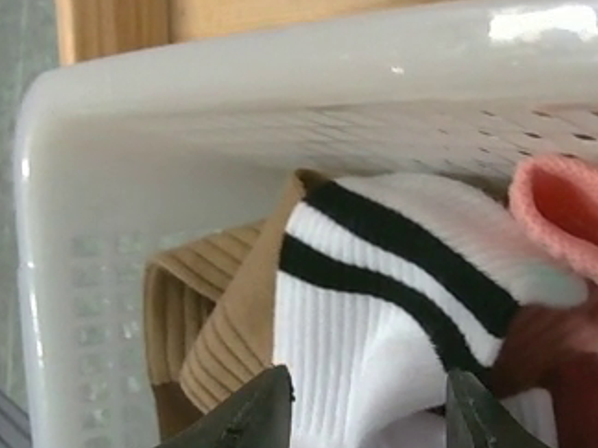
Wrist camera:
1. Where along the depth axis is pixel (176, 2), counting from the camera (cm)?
The camera is 34.7cm from pixel (176, 2).
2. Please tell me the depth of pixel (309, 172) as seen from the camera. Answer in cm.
It's 22.0cm away.
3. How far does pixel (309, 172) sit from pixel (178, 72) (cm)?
6.5cm
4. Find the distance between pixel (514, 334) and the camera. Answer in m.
I'd estimate 0.171m.
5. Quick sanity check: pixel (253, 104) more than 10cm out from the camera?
Yes
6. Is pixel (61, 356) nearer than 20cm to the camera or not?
No
